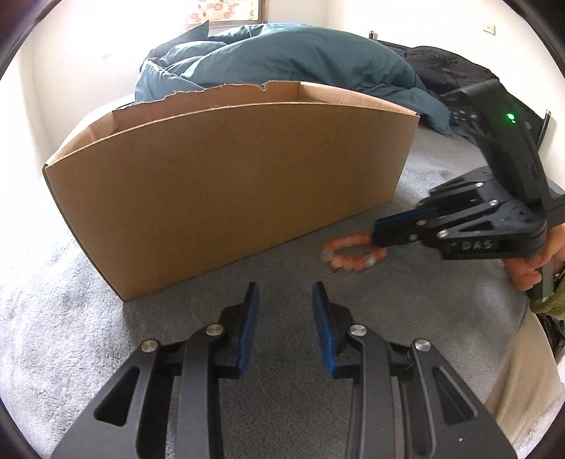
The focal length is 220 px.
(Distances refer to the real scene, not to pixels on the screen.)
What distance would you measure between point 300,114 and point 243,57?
0.456 meters

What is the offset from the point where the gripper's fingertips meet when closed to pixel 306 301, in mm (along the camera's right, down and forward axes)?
(16, 7, 8)

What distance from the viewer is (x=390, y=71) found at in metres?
0.522

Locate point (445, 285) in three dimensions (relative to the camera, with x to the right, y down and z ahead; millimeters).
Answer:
(137, 40, 143)

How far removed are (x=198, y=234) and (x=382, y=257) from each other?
143 millimetres

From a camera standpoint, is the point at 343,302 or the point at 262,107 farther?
the point at 343,302

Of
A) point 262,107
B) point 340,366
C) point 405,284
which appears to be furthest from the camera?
point 405,284

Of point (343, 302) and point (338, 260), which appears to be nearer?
point (343, 302)

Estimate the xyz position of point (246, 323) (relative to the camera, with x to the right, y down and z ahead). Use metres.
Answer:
(-0.015, 0.035, 0.085)

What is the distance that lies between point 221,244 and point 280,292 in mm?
51

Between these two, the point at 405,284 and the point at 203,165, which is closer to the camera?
the point at 203,165

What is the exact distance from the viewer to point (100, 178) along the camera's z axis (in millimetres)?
71

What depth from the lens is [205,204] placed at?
0.115 meters

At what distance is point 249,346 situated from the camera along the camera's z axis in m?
0.078

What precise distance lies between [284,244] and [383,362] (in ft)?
0.422

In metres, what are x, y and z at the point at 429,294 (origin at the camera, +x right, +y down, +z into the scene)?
(0.116, 0.044, 0.139)

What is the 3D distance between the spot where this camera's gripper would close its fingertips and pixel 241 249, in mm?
47

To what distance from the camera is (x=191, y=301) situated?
13.2 centimetres

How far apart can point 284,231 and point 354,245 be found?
6.2 centimetres

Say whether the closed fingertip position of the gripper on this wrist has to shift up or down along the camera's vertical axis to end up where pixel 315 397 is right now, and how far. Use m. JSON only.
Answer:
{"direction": "down", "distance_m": 0.049}

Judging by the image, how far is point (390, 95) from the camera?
0.592 m

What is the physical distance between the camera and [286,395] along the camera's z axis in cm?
9.1

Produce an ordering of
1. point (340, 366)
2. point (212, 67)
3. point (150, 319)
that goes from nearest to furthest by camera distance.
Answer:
point (340, 366), point (150, 319), point (212, 67)

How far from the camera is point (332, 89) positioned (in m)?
0.243

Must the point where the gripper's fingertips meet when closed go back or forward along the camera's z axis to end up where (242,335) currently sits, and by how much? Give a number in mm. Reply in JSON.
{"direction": "back", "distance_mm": 54}

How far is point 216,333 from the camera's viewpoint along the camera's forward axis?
74mm

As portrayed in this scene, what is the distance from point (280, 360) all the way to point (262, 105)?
0.439ft
